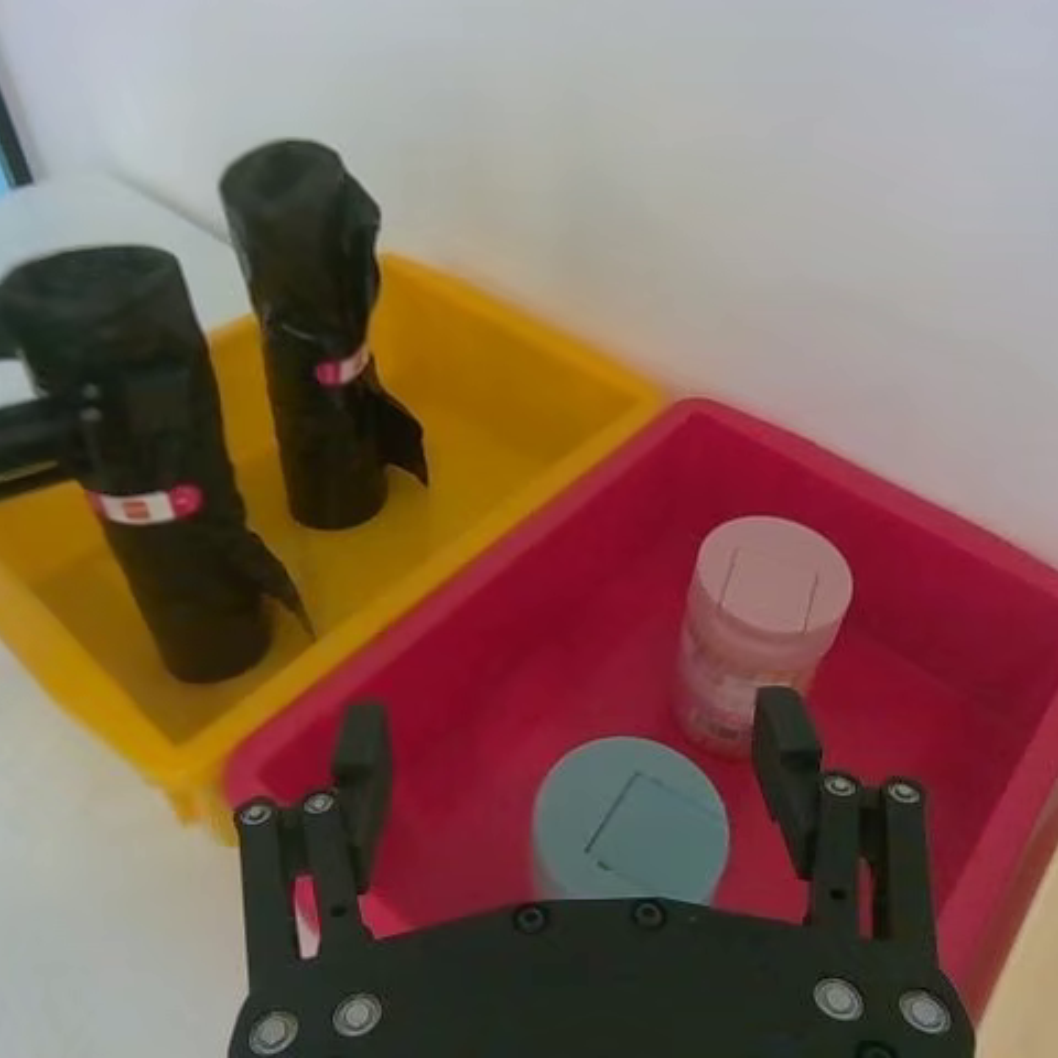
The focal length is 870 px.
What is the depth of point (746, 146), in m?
0.302
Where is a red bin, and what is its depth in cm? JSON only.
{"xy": [975, 640], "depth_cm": 31.8}
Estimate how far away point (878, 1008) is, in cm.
9.8
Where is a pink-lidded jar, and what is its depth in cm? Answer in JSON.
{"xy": [765, 627], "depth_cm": 26.1}
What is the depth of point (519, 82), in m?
0.351
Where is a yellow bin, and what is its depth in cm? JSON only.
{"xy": [492, 375], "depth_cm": 41.1}
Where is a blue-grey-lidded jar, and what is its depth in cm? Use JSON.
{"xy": [633, 827], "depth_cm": 21.1}
